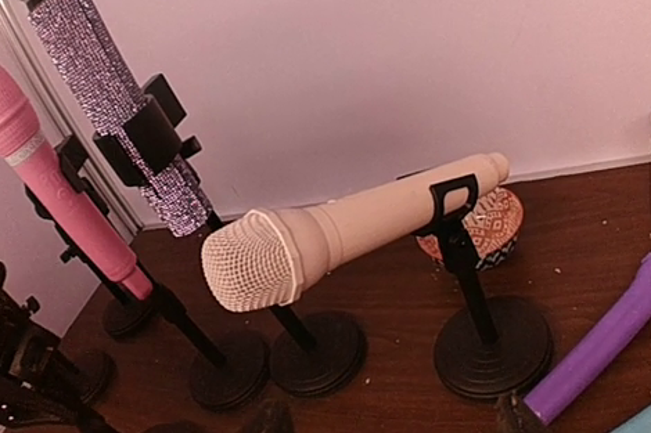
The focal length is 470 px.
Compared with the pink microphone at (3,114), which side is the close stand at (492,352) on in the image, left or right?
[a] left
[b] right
[b] right
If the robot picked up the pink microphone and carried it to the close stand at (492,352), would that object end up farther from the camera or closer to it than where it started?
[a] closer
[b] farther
[b] farther
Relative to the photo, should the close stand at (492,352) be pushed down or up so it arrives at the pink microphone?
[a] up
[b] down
[a] up
